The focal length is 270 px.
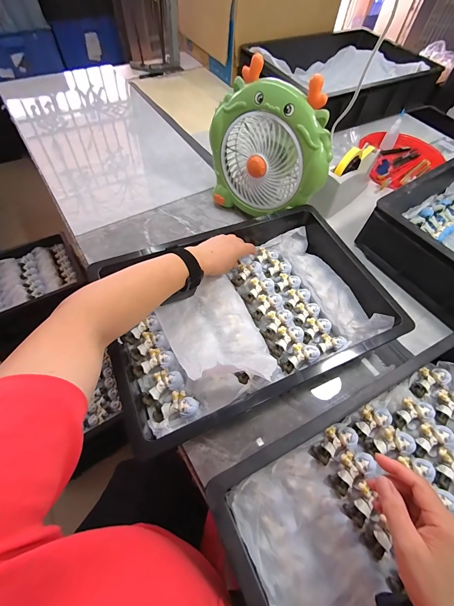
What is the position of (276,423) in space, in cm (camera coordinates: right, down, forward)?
(7.8, 18.9, 42.8)

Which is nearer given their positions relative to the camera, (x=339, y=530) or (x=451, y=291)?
(x=339, y=530)

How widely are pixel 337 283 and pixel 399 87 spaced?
778 mm

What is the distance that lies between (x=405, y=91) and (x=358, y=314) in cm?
86.1

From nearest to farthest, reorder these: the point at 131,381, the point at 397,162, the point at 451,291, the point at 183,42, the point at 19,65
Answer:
the point at 131,381 → the point at 451,291 → the point at 397,162 → the point at 183,42 → the point at 19,65

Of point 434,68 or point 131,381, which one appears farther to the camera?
point 434,68

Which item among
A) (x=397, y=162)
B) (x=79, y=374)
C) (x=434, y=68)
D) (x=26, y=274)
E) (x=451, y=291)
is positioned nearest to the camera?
(x=79, y=374)

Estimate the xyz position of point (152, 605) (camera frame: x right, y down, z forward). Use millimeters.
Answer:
(-55, 225, 202)

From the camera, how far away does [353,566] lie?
12.35 inches

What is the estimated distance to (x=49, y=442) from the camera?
0.662 ft

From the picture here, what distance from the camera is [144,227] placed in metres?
0.621

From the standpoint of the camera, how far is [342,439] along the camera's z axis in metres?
0.372

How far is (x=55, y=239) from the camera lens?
128.9 centimetres

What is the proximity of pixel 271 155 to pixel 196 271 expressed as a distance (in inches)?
14.34

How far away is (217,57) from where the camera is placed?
3.253 feet

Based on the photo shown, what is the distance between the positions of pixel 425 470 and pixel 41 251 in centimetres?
153.5

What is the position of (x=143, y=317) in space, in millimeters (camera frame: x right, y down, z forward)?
(-107, 18, 351)

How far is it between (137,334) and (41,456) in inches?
9.86

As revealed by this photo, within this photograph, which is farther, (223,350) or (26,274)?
(26,274)

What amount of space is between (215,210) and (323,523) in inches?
24.31

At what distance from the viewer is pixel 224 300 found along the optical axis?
1.535ft

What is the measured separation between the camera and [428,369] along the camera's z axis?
444 millimetres

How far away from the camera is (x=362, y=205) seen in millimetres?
716
